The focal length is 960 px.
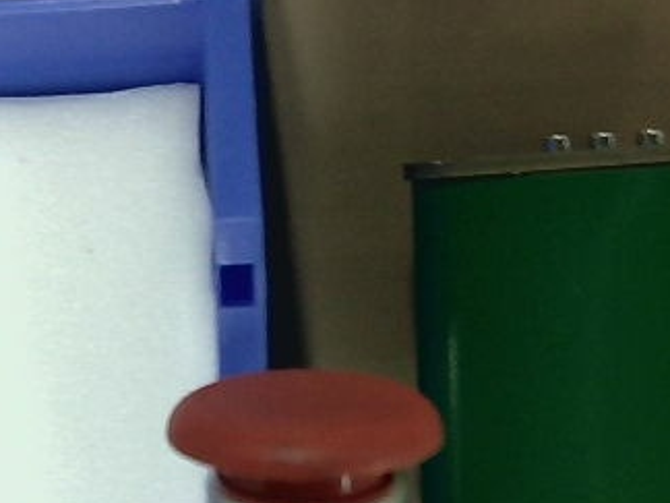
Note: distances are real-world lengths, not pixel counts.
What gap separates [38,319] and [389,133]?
0.145 metres

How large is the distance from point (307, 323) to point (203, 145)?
8.1 centimetres

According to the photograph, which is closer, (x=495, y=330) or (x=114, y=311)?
(x=495, y=330)

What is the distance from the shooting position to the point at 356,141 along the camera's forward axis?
36.2 centimetres

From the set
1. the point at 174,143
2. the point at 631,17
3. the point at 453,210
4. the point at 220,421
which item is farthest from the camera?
the point at 631,17

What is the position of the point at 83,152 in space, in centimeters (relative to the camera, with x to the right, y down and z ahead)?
(-8.5, -3.4, 32.0)

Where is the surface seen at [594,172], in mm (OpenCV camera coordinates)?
(76, -23, 295)

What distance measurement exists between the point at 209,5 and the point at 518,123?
132 millimetres

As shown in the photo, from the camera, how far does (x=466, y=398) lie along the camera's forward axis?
0.966 feet

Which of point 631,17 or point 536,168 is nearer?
point 536,168

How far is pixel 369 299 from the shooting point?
36.6 centimetres

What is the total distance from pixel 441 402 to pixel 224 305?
0.276 ft

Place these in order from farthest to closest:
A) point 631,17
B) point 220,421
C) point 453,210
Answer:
point 631,17 → point 453,210 → point 220,421

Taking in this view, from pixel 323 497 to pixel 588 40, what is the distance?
0.273 meters

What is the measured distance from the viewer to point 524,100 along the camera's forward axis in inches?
14.52

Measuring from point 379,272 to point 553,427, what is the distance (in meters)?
0.095

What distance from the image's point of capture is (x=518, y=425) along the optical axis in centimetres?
29.8

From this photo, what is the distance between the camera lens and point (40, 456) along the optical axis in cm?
32.8

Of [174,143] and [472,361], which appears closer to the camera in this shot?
[472,361]

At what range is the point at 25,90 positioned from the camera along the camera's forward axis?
0.323 meters

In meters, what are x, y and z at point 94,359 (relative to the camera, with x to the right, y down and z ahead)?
(-0.084, 0.037, 0.327)

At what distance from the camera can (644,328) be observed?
0.302m

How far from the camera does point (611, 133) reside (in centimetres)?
37.3
